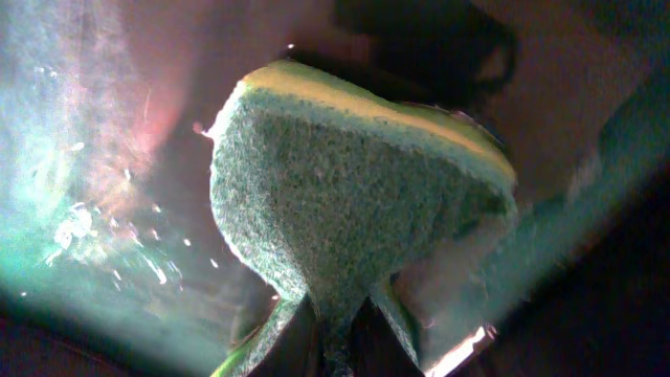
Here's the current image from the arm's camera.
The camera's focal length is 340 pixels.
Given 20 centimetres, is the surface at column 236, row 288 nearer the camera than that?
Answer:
Yes
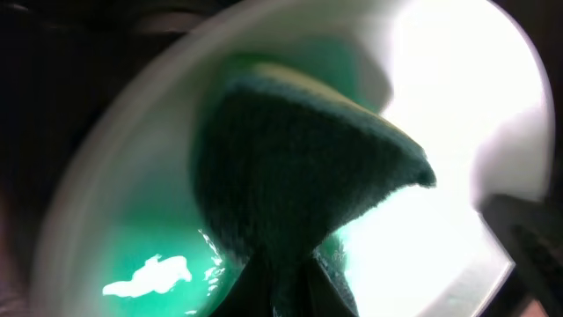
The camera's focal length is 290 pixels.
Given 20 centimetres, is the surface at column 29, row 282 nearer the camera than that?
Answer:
Yes
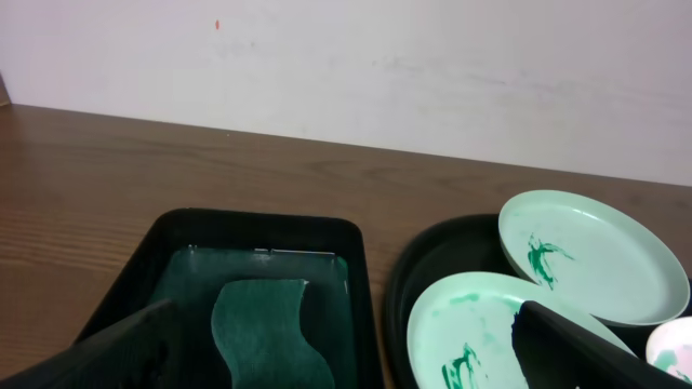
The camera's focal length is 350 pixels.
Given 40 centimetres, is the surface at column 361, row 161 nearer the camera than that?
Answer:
No
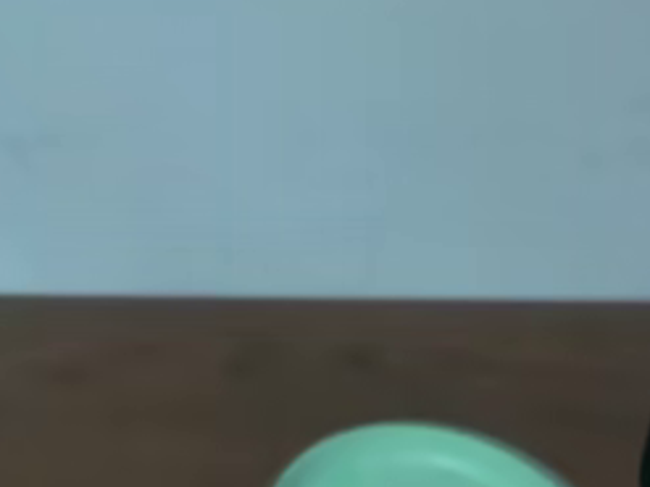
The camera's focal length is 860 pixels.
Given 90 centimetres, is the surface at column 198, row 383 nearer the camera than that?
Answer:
Yes
